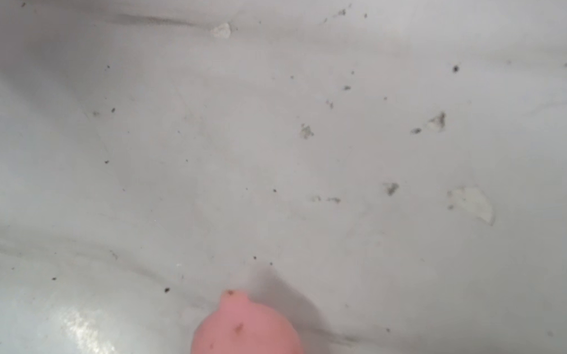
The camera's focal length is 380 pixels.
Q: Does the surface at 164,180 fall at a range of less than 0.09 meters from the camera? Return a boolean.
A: false
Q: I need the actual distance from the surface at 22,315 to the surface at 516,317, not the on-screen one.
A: 0.144 meters
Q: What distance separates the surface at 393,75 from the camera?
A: 0.129 meters
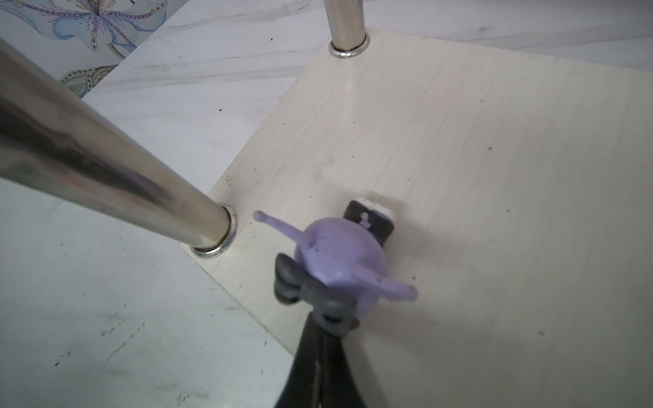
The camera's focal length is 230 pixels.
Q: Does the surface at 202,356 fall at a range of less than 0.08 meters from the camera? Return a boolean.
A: false
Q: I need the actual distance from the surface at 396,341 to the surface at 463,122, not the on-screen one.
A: 0.110 meters
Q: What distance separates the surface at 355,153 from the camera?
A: 0.134 meters
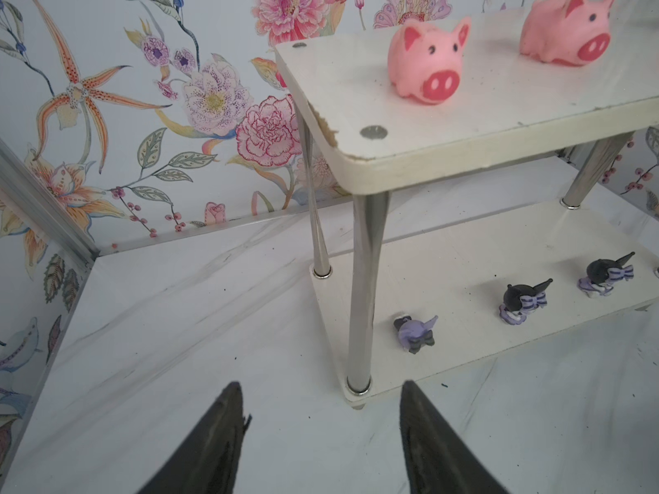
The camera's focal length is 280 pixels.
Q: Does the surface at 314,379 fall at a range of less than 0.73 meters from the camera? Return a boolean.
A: true
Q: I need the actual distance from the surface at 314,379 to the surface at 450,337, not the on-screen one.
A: 0.190 meters
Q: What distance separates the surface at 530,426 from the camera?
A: 0.350 meters
